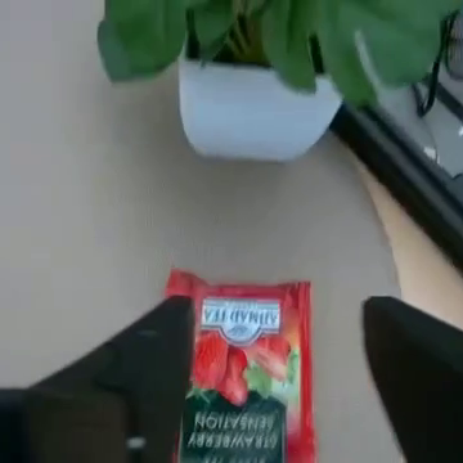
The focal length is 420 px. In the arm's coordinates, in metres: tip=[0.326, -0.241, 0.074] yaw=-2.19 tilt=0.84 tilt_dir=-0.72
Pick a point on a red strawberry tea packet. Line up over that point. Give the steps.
Red strawberry tea packet: pixel (246, 416)
Going straight down, the gripper lands at: (246, 355)
Offset right in the picture ≈ 0.000 m
Offset up in the picture ≈ -0.024 m
Picture right, in the arm's axes = (cos(yaw), sin(yaw)) = (cos(-2.19), sin(-2.19)) = (-0.580, -0.814)
Picture up, in the arm's axes = (-sin(yaw), cos(yaw)) = (0.814, -0.580)
Move = offset right × picture right + offset up × picture up = 0.000 × (-0.580, -0.814) + (-0.024) × (0.814, -0.580) = (-0.020, 0.014) m
New position = tip + move = (0.326, -0.241) + (-0.020, 0.014) = (0.306, -0.227) m
Distance to move = √((-0.020)² + 0.014²) = 0.024 m
Already lined up (within 0.02 m)? 0.024 ≥ 0.02, so no
